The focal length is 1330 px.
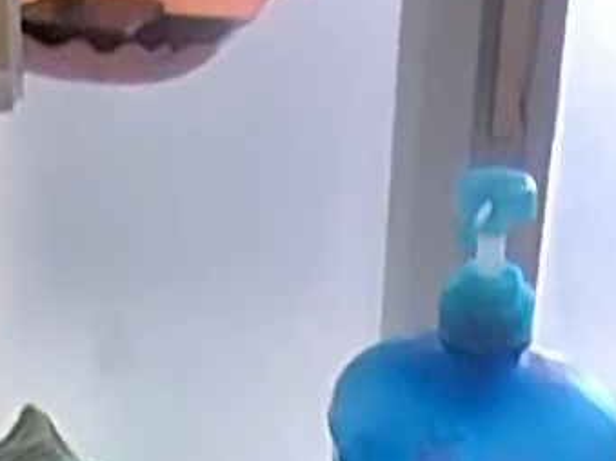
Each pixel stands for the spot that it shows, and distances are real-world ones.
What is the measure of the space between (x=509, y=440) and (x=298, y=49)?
0.940 feet

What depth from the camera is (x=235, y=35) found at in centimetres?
68.3

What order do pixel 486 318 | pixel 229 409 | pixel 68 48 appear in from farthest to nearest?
pixel 229 409 → pixel 68 48 → pixel 486 318

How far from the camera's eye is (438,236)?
2.375 ft

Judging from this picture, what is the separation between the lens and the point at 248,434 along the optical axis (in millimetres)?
801

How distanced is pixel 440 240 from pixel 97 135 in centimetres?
19.6

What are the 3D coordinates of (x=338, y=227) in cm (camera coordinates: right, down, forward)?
(1.8, -0.2, 77.9)

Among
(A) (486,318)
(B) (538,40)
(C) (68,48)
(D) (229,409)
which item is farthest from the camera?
(D) (229,409)

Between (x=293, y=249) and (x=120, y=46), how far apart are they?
0.584ft

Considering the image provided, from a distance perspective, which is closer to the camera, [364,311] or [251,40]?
[251,40]

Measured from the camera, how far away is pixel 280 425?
2.646 ft

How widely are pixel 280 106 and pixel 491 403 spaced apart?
269mm

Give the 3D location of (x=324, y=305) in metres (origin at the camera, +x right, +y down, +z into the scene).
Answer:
(0.010, 0.045, 0.795)

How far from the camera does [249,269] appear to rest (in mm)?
759

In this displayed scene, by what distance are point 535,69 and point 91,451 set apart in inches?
13.06

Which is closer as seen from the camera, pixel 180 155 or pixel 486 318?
pixel 486 318

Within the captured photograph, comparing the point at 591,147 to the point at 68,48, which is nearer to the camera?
the point at 68,48

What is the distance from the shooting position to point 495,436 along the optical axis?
0.505 meters

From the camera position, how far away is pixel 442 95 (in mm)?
708

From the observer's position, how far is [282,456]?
0.813 m

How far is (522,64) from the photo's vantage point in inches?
27.97

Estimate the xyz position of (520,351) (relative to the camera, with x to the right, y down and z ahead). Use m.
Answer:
(0.081, 0.046, 0.500)

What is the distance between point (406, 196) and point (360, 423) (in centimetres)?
23.3
